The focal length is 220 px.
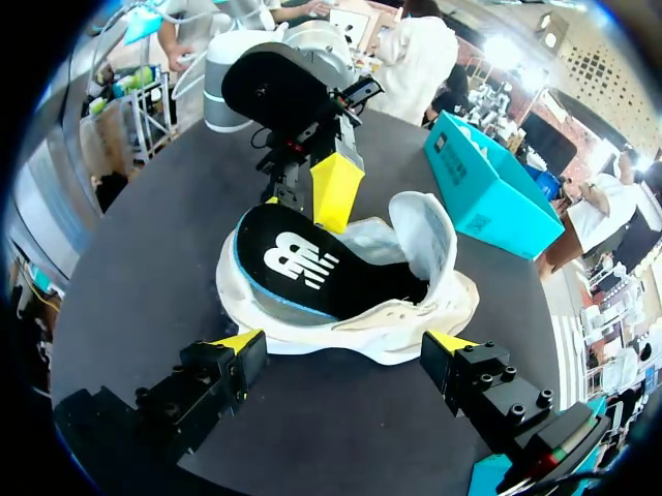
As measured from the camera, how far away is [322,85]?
0.128 m

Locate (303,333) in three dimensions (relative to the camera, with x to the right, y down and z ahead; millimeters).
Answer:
(-28, 53, 137)

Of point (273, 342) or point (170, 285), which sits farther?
point (170, 285)

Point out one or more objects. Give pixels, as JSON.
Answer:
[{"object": "insole", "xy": [301, 271]}]

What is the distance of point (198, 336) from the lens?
0.581 ft

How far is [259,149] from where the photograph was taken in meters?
0.370

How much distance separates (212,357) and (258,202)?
0.272m

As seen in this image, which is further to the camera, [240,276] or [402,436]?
[402,436]

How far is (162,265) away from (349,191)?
250 mm

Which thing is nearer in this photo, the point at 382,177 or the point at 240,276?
the point at 240,276

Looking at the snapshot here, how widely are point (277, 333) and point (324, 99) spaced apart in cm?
17.3

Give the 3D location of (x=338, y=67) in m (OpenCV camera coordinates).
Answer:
(-0.008, -0.205, 0.174)

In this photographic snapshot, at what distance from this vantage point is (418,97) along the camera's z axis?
94.6cm

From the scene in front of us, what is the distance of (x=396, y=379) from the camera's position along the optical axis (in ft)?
0.684

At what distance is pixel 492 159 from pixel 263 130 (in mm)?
715

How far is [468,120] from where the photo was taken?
3.530m

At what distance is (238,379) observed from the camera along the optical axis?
0.227ft

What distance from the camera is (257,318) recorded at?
0.129m
